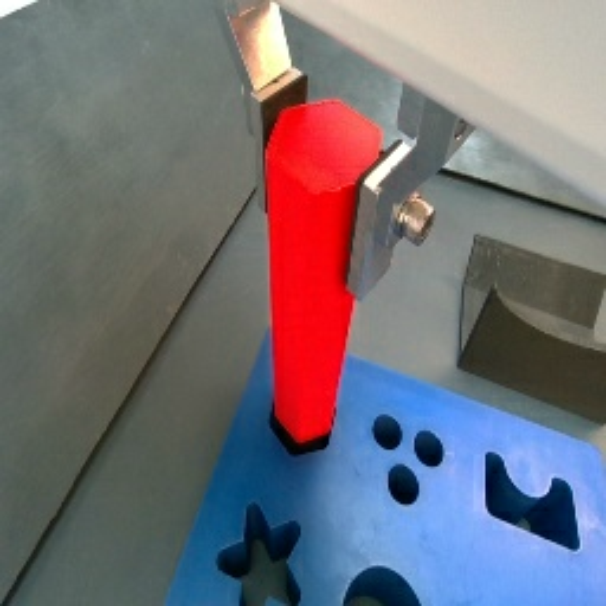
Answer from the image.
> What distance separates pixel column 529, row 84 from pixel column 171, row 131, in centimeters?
approx. 35.6cm
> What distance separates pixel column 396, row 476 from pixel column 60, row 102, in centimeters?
approx. 32.3cm
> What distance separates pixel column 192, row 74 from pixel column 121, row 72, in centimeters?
approx. 8.4cm
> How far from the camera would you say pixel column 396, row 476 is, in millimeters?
approx. 230mm
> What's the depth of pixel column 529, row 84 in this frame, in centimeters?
approx. 6.1cm
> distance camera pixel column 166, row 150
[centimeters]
approx. 35.6cm
